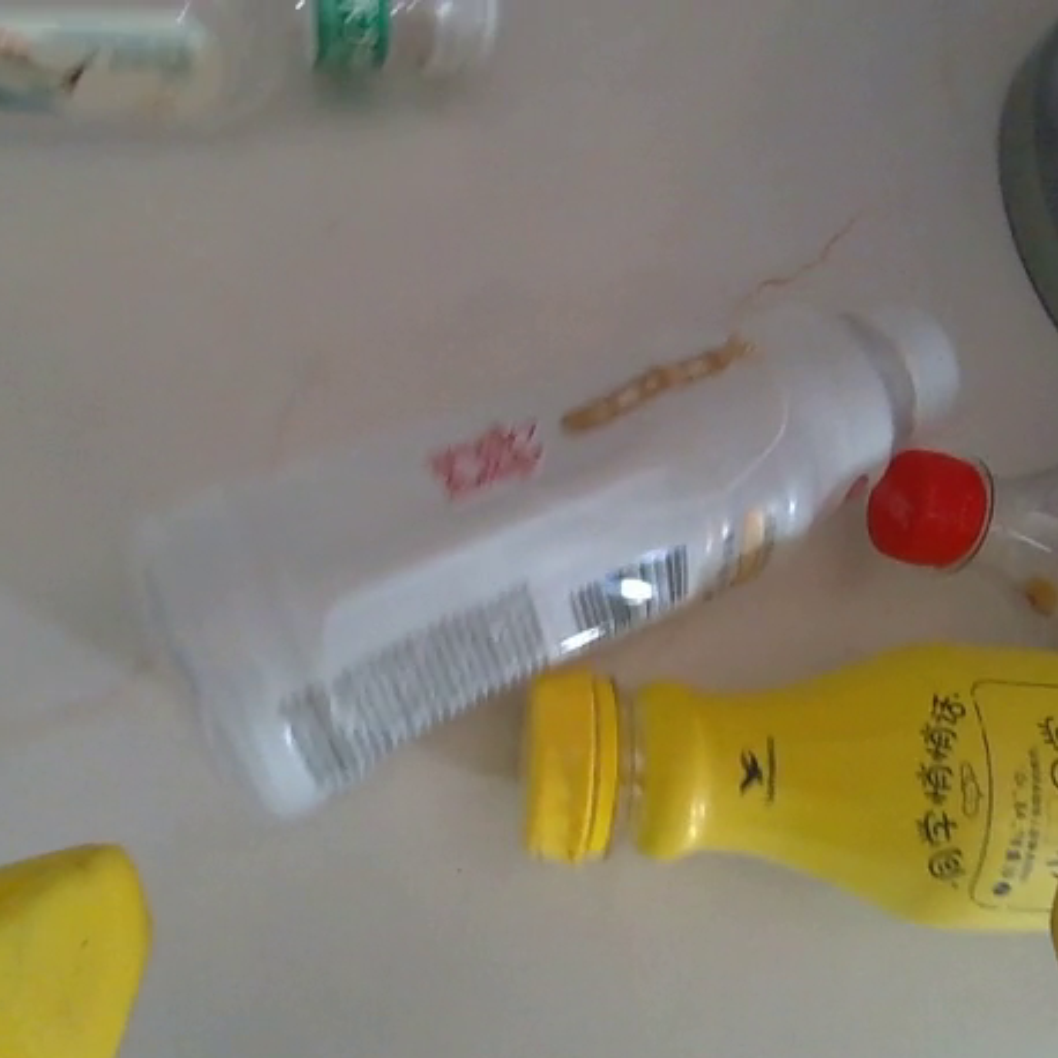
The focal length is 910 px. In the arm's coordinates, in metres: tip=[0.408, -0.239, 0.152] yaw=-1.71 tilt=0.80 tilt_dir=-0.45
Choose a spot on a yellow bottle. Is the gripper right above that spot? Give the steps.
Yellow bottle: pixel (906, 775)
Where the gripper would land: (427, 861)
Gap right in the image ~ 0.092 m
Gap up in the image ~ 0.017 m
Image right, in the arm's axes = (cos(yaw), sin(yaw)) = (cos(-1.71), sin(-1.71)) = (-0.139, -0.990)
Image up, in the arm's axes = (-sin(yaw), cos(yaw)) = (0.990, -0.139)
Move = gap right * image right + gap up * image up = 0.092 * (-0.139, -0.990) + 0.017 * (0.990, -0.139) = (0.004, -0.093) m
Goal = tip + move = (0.408, -0.239) + (0.004, -0.093) = (0.412, -0.332) m
Length of the move = sqrt(0.004**2 + (-0.093)**2) = 0.093 m
Lined up (within 0.02 m)? 0.093 >= 0.02, so no
